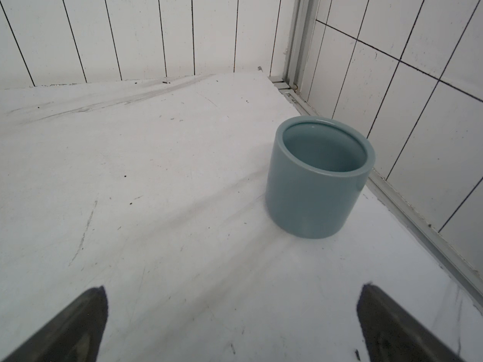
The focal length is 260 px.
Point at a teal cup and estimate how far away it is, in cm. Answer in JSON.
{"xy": [319, 181], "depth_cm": 18.4}
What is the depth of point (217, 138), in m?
0.337
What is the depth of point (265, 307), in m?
0.182
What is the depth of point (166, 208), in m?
0.243
